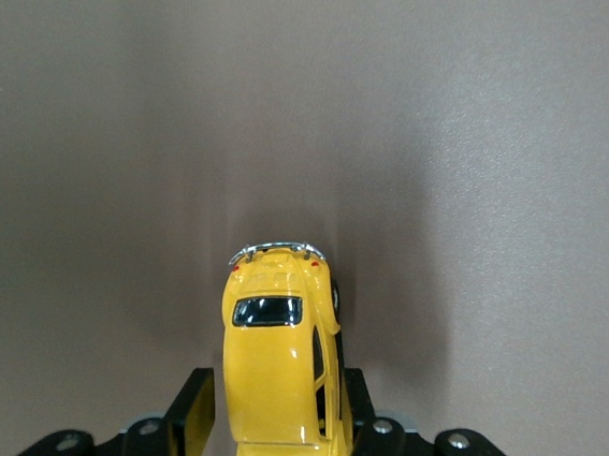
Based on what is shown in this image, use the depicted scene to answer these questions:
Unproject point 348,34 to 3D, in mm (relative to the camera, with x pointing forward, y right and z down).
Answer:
(169, 18, -79)

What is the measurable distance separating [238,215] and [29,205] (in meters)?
0.108

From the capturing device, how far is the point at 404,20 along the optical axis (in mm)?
165

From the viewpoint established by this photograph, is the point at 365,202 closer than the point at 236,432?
No

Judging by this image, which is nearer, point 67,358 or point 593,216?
point 593,216

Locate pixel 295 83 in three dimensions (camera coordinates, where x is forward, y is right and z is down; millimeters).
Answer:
(175, -4, -61)

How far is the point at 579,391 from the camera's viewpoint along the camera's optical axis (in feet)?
0.532

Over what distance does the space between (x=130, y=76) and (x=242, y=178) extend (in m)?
0.070

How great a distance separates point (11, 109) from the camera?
20.1 centimetres

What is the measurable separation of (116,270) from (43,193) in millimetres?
53

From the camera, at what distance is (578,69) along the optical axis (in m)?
0.155

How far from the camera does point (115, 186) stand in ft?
0.633

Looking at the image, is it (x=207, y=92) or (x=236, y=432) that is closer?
(x=236, y=432)

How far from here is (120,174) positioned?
192 mm

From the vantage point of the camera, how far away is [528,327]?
6.46 inches

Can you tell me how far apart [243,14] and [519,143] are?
12.5 cm

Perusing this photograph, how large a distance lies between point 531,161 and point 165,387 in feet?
0.614

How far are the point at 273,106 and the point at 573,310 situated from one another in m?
0.145

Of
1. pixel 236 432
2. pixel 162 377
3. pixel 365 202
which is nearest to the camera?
pixel 236 432

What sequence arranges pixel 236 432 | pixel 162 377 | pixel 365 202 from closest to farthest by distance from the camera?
pixel 236 432 < pixel 365 202 < pixel 162 377

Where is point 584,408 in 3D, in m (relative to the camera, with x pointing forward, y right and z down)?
(0.162, 0.110, 0.071)

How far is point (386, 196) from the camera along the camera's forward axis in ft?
0.561

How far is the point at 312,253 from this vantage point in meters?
0.171
